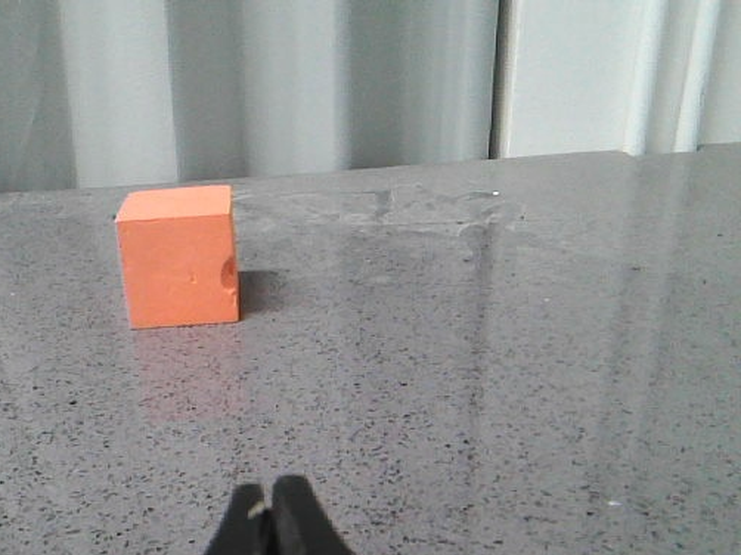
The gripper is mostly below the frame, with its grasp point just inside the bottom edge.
Fingertips to the orange cube located at (174, 232): how far? I need it in inches. Say it as you would aloud.
Answer: eleven inches
